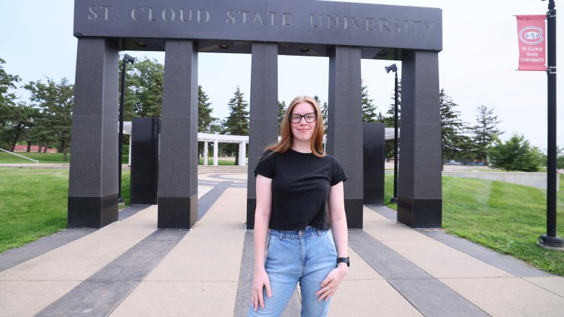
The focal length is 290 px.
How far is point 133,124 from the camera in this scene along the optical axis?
10.9m

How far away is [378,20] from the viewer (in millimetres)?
7152

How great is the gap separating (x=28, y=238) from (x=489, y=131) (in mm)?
66720

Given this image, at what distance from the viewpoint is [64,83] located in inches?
1618

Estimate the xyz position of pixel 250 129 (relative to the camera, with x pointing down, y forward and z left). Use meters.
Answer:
(-0.67, 6.70, 0.73)

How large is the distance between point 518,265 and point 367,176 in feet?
22.3

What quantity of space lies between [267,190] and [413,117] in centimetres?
666

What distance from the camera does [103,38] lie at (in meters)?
6.82

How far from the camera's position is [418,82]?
24.1 feet

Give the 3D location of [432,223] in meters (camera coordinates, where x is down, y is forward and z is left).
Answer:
(1.65, 7.30, -3.82)

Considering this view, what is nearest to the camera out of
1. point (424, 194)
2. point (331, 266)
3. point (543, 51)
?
point (331, 266)

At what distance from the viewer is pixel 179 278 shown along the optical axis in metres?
4.07

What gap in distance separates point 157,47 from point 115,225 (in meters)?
4.62

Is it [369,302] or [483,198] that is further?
[483,198]

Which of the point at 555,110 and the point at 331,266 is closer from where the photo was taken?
the point at 331,266

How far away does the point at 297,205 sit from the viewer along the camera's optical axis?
71.5 inches

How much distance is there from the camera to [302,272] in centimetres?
180

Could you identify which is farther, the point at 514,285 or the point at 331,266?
the point at 514,285

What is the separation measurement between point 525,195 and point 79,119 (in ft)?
61.0

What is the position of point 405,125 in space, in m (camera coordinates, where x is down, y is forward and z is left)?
(-0.90, 7.73, -3.31)

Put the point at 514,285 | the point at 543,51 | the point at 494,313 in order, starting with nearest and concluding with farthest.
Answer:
the point at 494,313
the point at 514,285
the point at 543,51

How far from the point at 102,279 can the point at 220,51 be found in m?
5.77

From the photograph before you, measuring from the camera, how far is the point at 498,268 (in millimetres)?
4609
